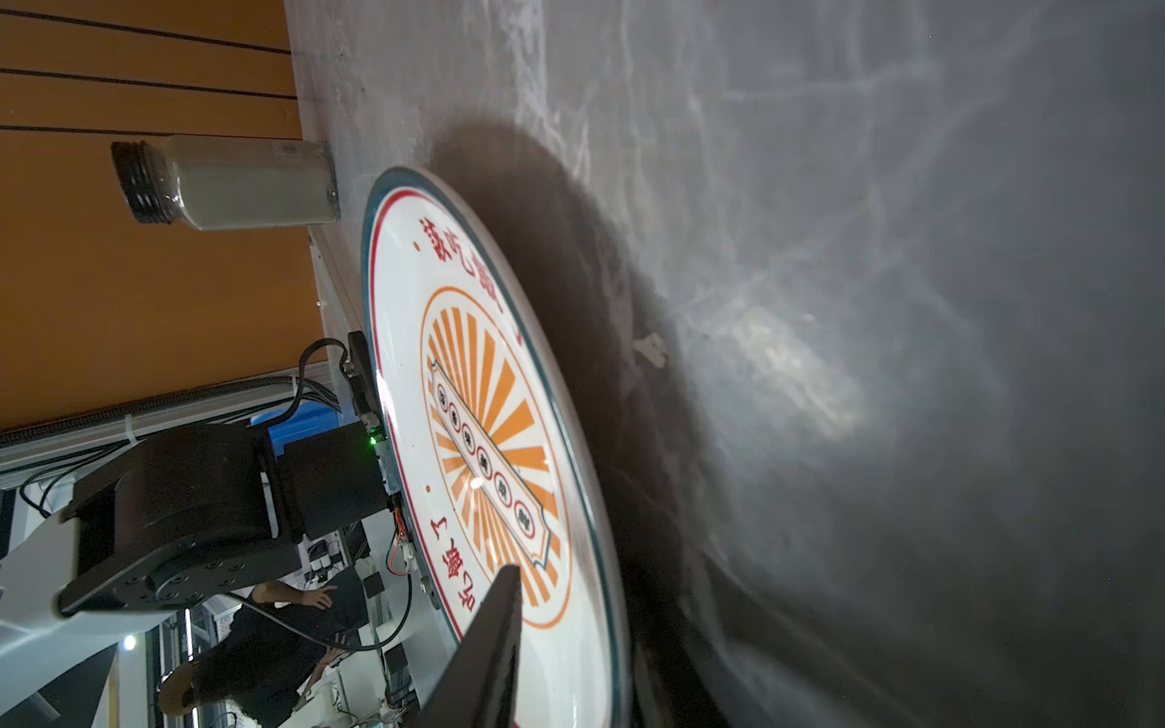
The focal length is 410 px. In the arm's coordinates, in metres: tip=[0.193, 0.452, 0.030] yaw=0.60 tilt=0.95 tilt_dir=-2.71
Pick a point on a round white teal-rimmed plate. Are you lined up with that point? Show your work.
Round white teal-rimmed plate: pixel (499, 481)
Spot straight below the gripper: (582, 574)
Error right in the picture ≈ -0.046 m
Error up in the picture ≈ -0.002 m
Picture right, in the arm's axes = (cos(yaw), sin(yaw)) = (cos(0.60), sin(0.60)) = (0.825, 0.565)
Picture up, in the arm's axes = (-sin(yaw), cos(yaw)) = (-0.565, 0.825)
Move = error right × picture right + error up × picture up = -0.046 × (0.825, 0.565) + (-0.002) × (-0.565, 0.825) = (-0.037, -0.028) m
New position = tip + move = (0.193, 0.452) + (-0.037, -0.028) = (0.156, 0.424) m
Length of the move = √((-0.037)² + (-0.028)²) = 0.046 m
Lined up (within 0.02 m)? 0.046 ≥ 0.02, so no
